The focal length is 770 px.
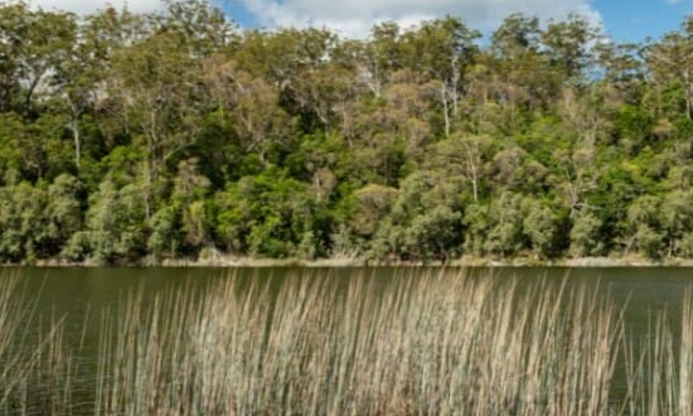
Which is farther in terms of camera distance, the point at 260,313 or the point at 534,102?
the point at 534,102

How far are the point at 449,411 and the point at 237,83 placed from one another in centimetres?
6281

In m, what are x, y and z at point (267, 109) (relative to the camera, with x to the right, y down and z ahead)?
(-6.64, -8.33, 63.76)

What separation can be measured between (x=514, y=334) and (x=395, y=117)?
58272mm

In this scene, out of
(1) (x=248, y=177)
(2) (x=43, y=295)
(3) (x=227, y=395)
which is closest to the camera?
(3) (x=227, y=395)

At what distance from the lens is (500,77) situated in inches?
3022

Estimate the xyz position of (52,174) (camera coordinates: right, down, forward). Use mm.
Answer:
(-23217, -2585, 58221)

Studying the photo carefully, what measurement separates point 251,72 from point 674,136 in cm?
3742

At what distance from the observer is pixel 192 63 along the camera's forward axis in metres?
63.7

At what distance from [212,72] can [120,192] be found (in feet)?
62.2

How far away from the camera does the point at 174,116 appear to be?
62012 millimetres

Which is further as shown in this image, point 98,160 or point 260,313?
point 98,160

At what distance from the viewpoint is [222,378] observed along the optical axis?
24.8ft

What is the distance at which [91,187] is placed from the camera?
56947 mm

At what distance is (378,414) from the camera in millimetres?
8904

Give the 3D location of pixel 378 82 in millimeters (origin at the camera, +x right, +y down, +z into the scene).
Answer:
(3269, -13088, 80024)

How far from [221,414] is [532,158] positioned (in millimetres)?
54942

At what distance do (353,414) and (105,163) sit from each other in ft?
182

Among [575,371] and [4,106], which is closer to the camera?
[575,371]

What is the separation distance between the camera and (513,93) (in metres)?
75.5

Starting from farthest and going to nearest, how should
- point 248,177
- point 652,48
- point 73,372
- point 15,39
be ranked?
point 652,48, point 15,39, point 248,177, point 73,372

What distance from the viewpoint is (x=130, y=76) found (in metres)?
60.7

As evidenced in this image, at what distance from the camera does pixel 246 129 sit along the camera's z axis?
65007 millimetres
